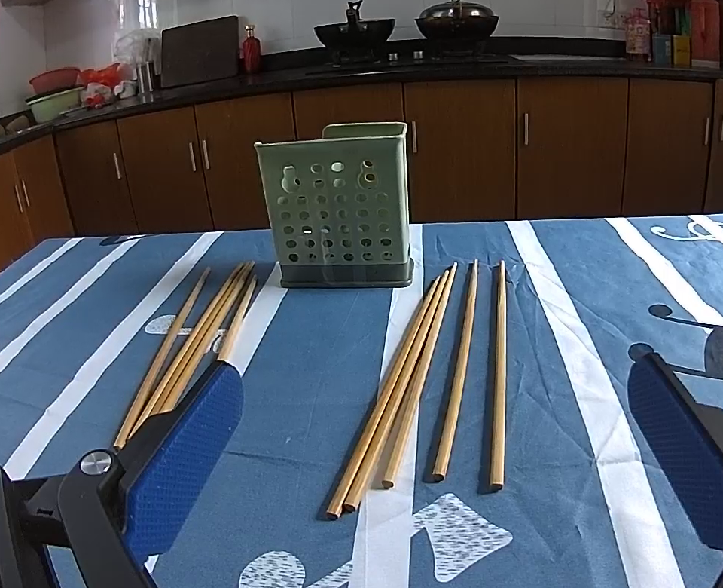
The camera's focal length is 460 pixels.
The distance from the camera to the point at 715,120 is 1.3 m.
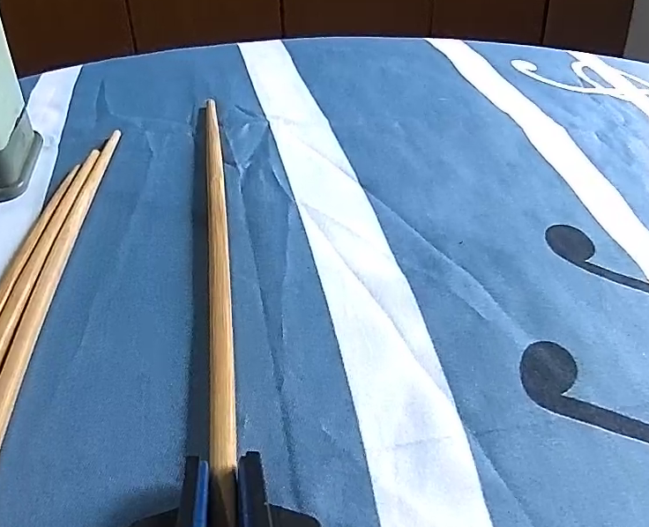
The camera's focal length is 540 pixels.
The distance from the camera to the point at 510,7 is 1.4 m.
